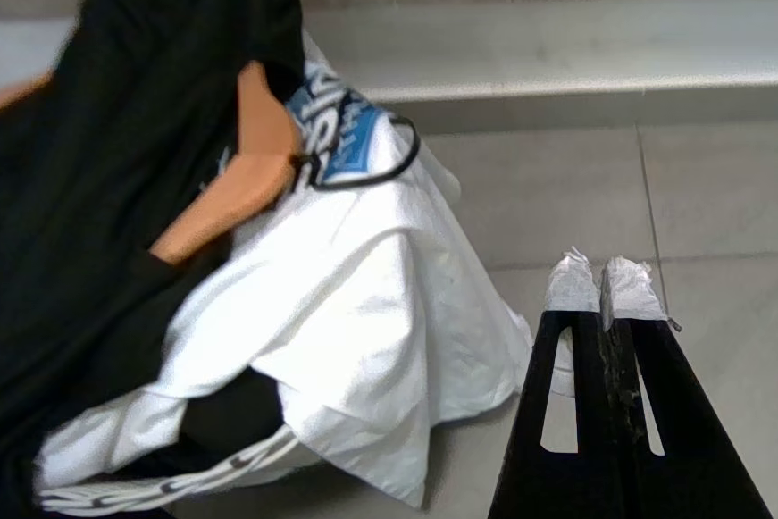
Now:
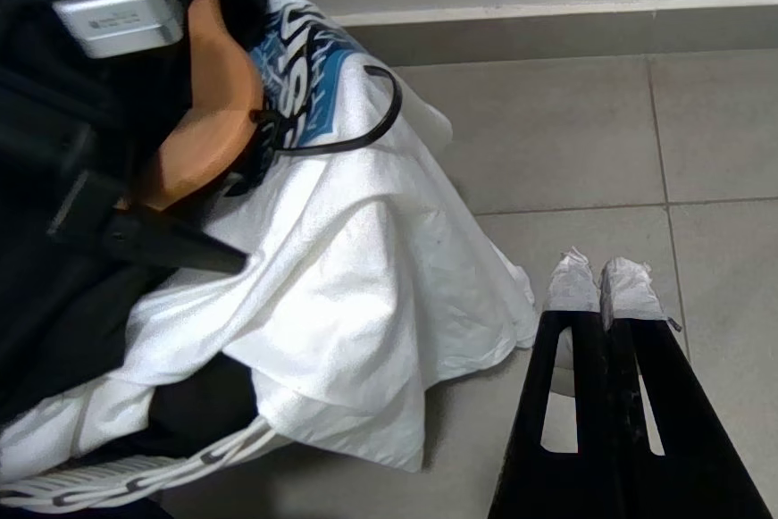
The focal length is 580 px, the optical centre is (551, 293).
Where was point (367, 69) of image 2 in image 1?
[393, 121]
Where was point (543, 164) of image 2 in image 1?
[543, 224]
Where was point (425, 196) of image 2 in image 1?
[441, 236]
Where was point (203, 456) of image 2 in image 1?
[232, 461]
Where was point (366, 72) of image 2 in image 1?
[392, 124]
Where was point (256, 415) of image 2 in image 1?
[282, 424]
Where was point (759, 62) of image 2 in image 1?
[740, 134]
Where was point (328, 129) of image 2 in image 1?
[356, 168]
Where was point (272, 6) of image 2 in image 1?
[307, 72]
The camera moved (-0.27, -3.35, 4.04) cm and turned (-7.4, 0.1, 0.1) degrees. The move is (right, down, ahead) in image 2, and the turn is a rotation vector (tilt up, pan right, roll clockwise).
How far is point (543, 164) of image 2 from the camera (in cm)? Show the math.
Match in image 1: (543, 224)
Lens distortion: small
Corrected for the turn = (543, 224) rotated by (7.4, -0.1, -0.1) degrees = (542, 146)
Disparity in y = 146 − 164 = -18 px
Pixels from centre = 146 − 293 = -147 px
Depth = (focal length × move down − pixels from centre × move ahead) / disparity = (580 × (-3.35) − (-147) × 4.04) / (-18) = (-1943 − (-593.88)) / (-18) = -1349.12 / (-18) = 75.0 cm
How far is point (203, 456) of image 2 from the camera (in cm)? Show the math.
Match in image 1: (232, 461)
Lens distortion: small
Corrected for the turn = (232, 461) rotated by (7.4, -0.1, -0.1) degrees = (240, 383)
Disparity in y = 383 − 456 = -73 px
Pixels from centre = 383 − 293 = 90 px
Depth = (focal length × move down − pixels from centre × move ahead) / disparity = (580 × (-3.35) − 90 × 4.04) / (-73) = (-1943 − 363.6) / (-73) = -2306.6 / (-73) = 31.6 cm
